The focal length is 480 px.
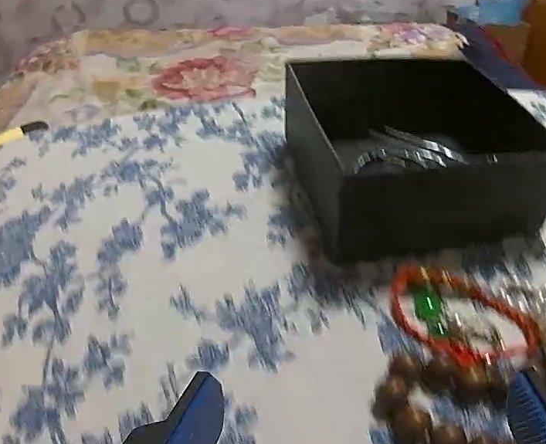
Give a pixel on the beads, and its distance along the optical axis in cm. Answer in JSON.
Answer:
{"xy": [449, 411], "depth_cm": 16.6}

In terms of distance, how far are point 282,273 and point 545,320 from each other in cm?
12.4

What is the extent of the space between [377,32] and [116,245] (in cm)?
132.0

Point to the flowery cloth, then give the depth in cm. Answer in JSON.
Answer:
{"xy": [74, 269], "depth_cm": 23.6}

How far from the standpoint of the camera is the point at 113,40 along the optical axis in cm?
125.7

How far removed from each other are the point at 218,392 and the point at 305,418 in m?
0.067

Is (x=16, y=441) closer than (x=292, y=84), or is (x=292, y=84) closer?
(x=16, y=441)

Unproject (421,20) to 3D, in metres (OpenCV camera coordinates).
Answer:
(0.676, -0.991, 2.078)

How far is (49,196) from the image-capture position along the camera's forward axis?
0.286m

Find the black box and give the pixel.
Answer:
(422, 154)

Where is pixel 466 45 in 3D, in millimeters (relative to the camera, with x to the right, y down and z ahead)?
(556, -542, 1275)

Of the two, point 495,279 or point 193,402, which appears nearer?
point 193,402

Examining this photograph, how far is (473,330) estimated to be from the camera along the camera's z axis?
0.642ft

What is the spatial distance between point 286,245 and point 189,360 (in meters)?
0.080

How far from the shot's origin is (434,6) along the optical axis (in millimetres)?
2041

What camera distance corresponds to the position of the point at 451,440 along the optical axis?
14.8cm

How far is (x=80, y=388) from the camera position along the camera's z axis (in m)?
0.182

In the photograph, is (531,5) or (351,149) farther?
(531,5)

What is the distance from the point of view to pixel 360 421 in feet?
0.549

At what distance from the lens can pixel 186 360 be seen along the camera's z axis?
0.630 feet
